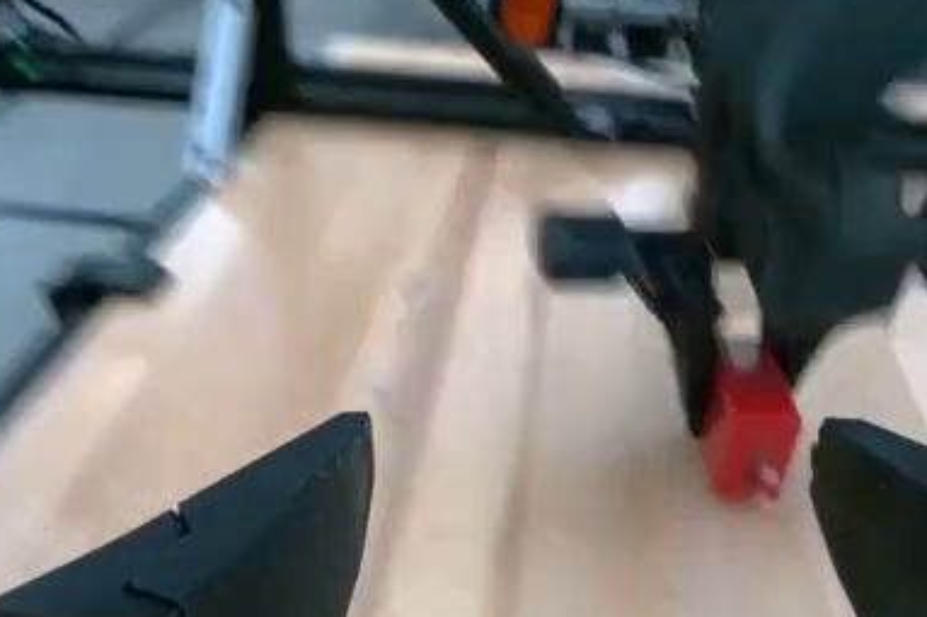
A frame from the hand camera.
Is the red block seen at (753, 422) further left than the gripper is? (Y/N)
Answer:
N.
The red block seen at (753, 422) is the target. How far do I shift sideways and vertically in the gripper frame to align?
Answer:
Right by 8.4 centimetres and down by 9.3 centimetres.
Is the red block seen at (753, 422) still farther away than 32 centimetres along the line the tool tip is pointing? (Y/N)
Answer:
N.
